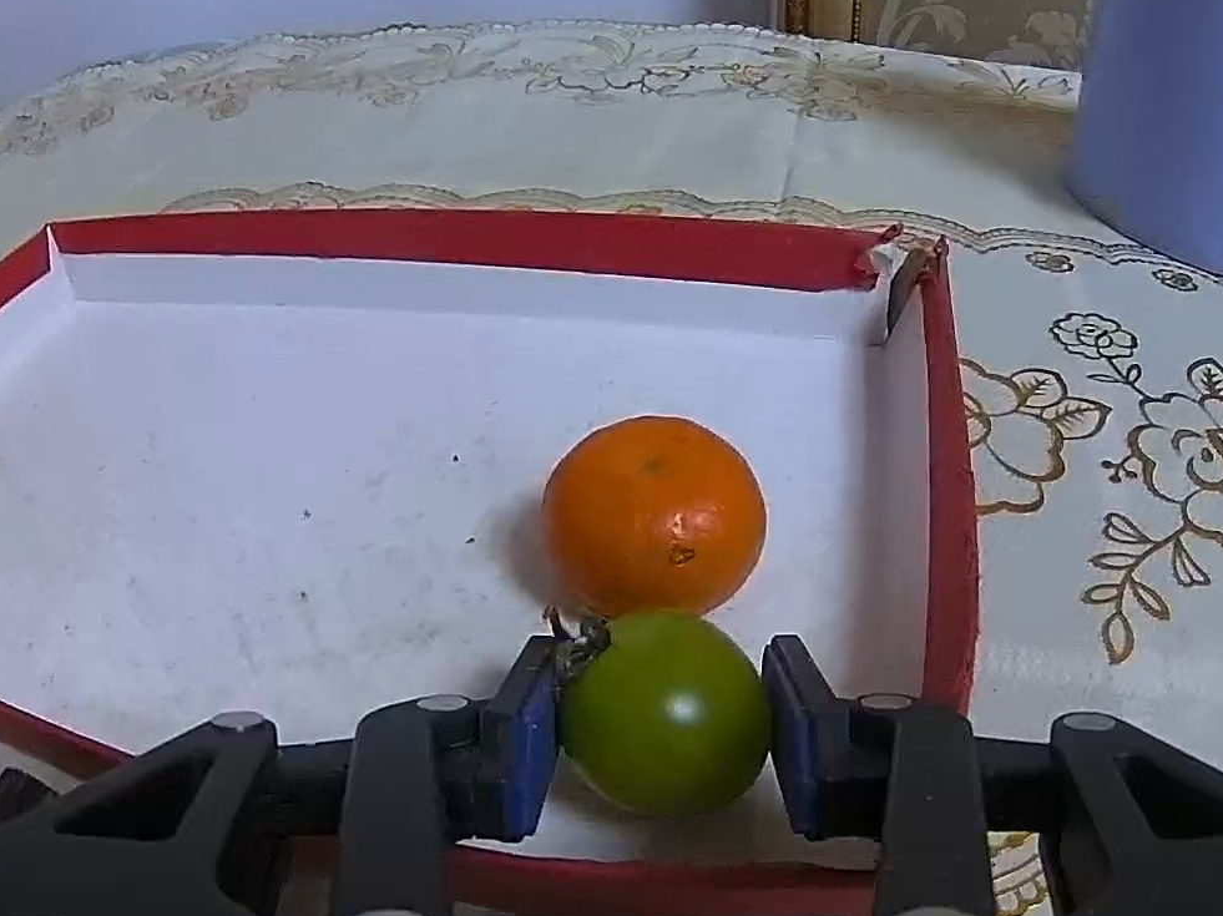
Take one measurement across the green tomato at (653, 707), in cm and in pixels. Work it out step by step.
Physical span: about 2.8 cm
Opposite edges: (590, 664), (755, 777)
Span in the image = sqrt((755 - 590)^2 + (777 - 664)^2) = 200 px
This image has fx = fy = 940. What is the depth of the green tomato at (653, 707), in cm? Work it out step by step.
Depth = focal length * physical span / span in the image = 940 * 2.8 / 200 = 13.2 cm
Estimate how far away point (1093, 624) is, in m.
0.19
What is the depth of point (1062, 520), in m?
0.22
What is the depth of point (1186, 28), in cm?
29.1
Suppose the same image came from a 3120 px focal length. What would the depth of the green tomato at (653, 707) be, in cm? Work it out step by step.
Depth = focal length * physical span / span in the image = 3120 * 2.8 / 200 = 43.7 cm
